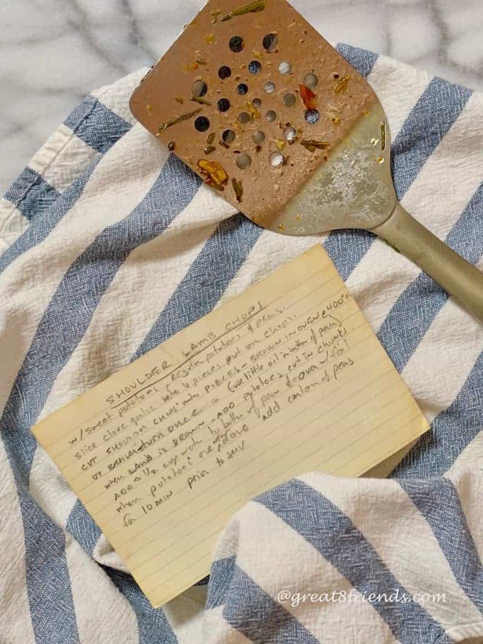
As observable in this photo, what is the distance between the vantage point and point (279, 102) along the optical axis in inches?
15.4

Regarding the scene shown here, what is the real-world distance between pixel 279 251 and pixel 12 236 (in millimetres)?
178

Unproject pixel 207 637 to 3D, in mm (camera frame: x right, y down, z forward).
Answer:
(-18, 171, 341)

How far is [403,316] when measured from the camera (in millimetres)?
404

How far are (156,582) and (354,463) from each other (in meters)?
0.14

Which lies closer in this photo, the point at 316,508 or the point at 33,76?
the point at 316,508

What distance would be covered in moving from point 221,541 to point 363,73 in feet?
0.99

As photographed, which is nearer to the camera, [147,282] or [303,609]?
[303,609]

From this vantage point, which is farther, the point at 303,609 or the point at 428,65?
the point at 428,65

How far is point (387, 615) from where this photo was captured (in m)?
0.34

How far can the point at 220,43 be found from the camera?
375 mm

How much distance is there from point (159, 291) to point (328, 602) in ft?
0.68

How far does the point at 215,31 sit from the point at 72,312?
0.19 metres

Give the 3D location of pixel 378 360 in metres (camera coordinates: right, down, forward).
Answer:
(0.09, 0.02, 0.40)

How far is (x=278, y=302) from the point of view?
0.40 metres

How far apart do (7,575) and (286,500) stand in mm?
169

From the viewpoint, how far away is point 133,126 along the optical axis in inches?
16.1

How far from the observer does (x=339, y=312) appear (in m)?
0.40

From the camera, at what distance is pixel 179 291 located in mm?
406

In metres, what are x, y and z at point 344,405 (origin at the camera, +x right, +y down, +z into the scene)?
(0.06, 0.05, 0.40)

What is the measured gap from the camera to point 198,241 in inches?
16.1
